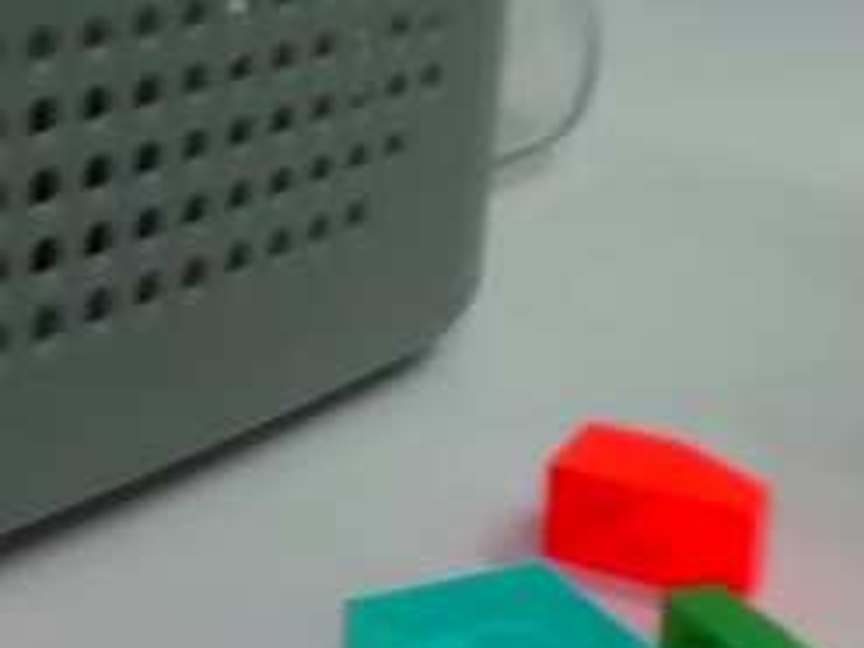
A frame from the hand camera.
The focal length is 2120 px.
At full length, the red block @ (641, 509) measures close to 0.03 m.
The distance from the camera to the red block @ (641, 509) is 0.32 m.
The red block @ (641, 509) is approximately 0.02 m in width.
